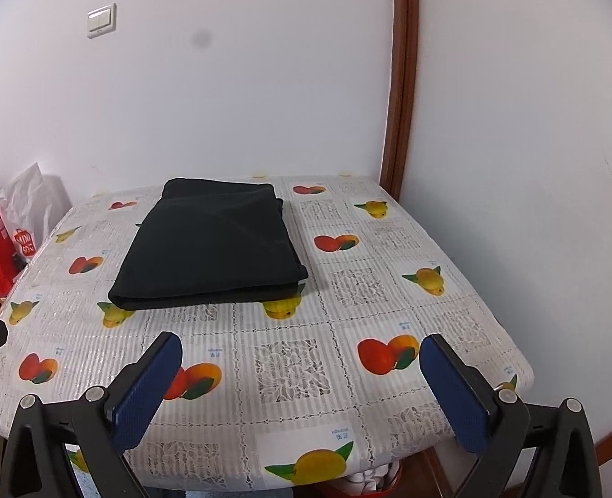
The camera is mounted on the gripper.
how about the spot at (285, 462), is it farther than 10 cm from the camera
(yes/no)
yes
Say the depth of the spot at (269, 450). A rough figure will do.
0.22 m
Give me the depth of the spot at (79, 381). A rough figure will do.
0.24 m
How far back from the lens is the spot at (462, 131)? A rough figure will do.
0.54 m
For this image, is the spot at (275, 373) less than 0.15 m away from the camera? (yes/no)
no
